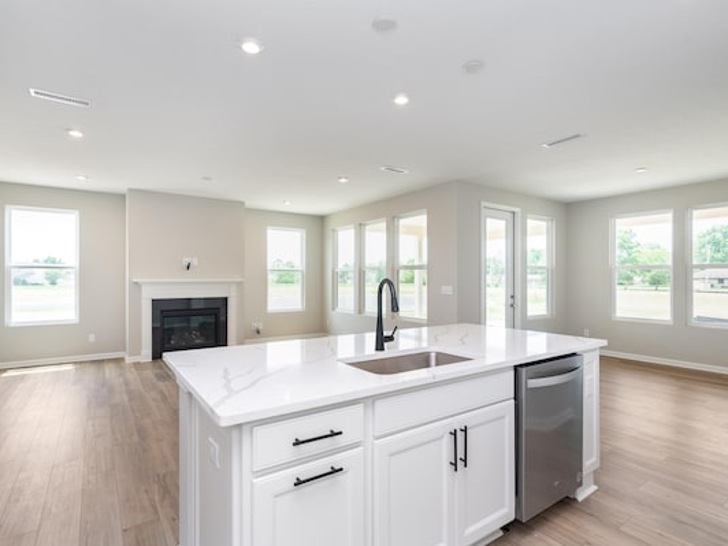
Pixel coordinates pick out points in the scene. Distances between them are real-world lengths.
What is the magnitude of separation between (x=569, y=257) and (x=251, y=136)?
594 cm

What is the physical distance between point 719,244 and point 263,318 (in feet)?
23.8

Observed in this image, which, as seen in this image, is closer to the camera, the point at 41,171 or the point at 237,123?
the point at 237,123

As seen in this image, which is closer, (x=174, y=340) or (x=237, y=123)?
(x=237, y=123)

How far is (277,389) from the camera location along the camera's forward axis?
142 cm

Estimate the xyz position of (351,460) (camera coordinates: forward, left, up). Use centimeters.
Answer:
(144, 5, -68)

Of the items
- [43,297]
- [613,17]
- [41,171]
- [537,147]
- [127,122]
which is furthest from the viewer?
[43,297]

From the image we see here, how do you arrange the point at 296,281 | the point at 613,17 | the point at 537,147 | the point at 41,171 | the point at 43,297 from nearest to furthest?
the point at 613,17
the point at 537,147
the point at 41,171
the point at 43,297
the point at 296,281

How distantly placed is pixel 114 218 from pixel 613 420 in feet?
23.4

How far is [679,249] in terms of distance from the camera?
19.4 feet

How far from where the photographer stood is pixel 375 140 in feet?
12.7

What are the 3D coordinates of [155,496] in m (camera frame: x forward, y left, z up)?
(2.35, 1.25, -1.34)

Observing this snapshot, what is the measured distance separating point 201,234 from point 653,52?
6.11m

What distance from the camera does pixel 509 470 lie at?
78.8 inches

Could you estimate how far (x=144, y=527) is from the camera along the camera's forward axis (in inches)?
81.1

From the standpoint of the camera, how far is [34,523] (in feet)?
6.77

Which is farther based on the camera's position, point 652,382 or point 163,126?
point 652,382

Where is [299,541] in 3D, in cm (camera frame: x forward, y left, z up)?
(131, 22, -89)

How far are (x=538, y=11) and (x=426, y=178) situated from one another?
11.1 feet

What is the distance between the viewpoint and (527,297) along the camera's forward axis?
6.52 metres

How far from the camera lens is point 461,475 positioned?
1796mm

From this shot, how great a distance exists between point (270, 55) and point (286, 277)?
6.06m

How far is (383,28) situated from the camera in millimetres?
2109
